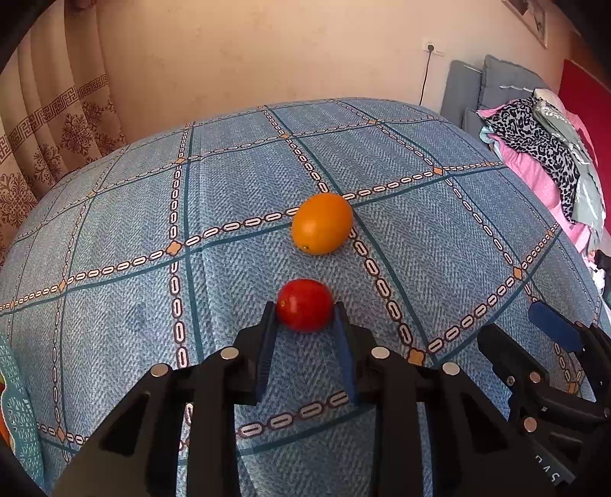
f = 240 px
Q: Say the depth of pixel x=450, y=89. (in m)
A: 0.922 m.
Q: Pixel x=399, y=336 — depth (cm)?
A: 11.8 cm.
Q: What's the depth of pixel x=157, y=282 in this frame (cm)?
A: 13.6 cm.
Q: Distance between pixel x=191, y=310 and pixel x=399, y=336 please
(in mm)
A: 122 mm.
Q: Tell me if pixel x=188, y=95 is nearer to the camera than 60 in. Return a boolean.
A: True
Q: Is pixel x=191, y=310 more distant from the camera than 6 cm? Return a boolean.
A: True
